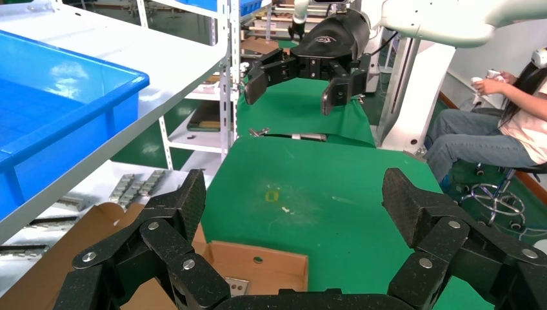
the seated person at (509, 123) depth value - 69.7 inches.
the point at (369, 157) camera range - 35.8 inches.
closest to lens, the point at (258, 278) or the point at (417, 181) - The point at (258, 278).
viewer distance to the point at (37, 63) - 15.5 inches.
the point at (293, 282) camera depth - 20.3 inches.
